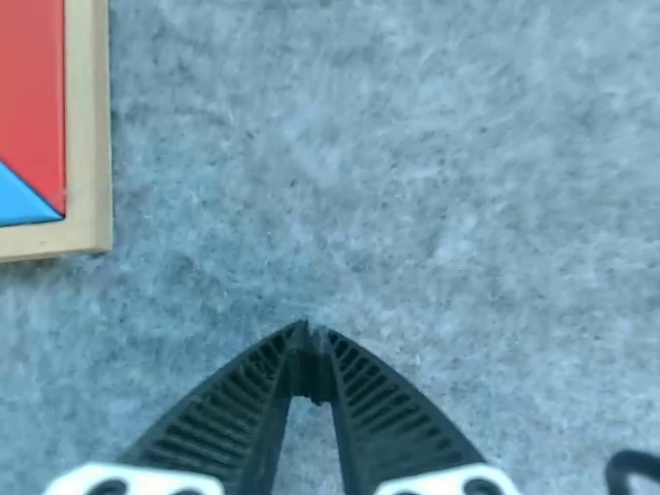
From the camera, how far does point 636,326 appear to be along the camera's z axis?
0.421 feet

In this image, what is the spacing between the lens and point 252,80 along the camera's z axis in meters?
0.147

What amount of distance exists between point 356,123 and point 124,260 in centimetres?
8.2

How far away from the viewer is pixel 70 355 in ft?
0.453

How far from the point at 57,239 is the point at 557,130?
149mm

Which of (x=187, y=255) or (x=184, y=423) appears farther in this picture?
(x=187, y=255)

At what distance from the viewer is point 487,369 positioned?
0.130 m

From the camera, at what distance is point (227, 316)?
13.6cm

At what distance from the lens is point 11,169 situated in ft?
0.452

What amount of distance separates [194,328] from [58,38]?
0.099 m

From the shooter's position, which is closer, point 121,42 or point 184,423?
point 184,423

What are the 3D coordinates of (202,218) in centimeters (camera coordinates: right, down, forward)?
(-4.2, -0.9, 14.1)

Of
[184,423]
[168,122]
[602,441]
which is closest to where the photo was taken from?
[184,423]

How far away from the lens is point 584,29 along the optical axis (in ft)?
0.460

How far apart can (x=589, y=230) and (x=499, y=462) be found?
69 mm

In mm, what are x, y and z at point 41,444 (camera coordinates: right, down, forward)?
(-87, 57, 135)

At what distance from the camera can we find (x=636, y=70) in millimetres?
137

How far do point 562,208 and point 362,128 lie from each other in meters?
0.063

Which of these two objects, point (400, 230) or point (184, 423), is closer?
point (184, 423)

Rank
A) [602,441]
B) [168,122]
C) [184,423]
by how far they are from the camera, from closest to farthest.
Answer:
[184,423]
[602,441]
[168,122]

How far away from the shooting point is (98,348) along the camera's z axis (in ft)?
0.452

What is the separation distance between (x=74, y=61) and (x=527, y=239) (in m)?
0.146

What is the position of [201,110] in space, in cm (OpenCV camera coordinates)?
(-4.4, -4.3, 14.7)
